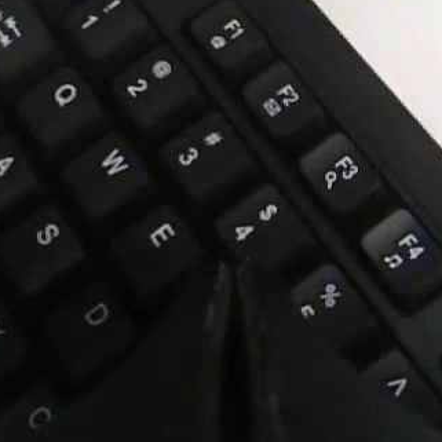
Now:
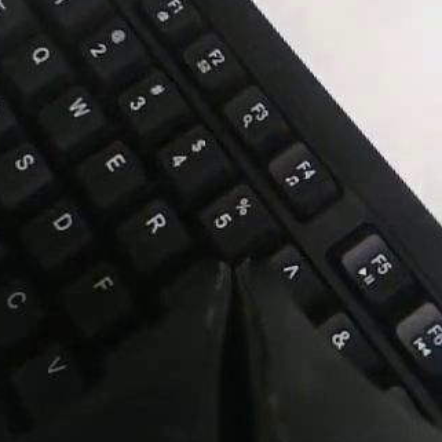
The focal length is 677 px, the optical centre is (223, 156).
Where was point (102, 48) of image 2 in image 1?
[142, 85]
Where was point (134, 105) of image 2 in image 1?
[184, 159]
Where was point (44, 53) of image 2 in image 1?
[70, 91]
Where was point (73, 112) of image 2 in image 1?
[108, 168]
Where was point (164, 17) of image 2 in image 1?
[219, 43]
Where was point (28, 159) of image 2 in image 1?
[52, 229]
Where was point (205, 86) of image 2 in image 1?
[275, 133]
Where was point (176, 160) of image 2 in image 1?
[241, 232]
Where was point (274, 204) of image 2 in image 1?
[371, 291]
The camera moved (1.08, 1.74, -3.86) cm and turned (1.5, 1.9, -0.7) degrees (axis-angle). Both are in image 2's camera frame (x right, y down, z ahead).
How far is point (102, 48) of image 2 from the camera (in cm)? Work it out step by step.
Same point in image 1: (142, 85)
Lens distortion: small
Without the rotation = (142, 85) rotated by (-1.5, -1.9, 0.7) degrees = (120, 101)
Shift in y = 101 - 48 = 53 px
Pixels from centre = 101 - 156 = -55 px
Depth = (focal length × move down - pixels from centre × move ahead) / shift = (677 × 1.74 - (-55) × (-3.86)) / 53 = (1177.98 - 212.3) / 53 = 965.68 / 53 = 18.2 cm
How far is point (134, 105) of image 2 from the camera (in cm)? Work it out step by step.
Same point in image 1: (184, 159)
Lens distortion: small
Without the rotation = (184, 159) rotated by (-1.5, -1.9, 0.7) degrees = (161, 176)
Shift in y = 176 - 105 = 71 px
Pixels from centre = 176 - 156 = 20 px
Depth = (focal length × move down - pixels from centre × move ahead) / shift = (677 × 1.74 - 20 × (-3.86)) / 71 = (1177.98 - (-77.2)) / 71 = 1255.18 / 71 = 17.7 cm
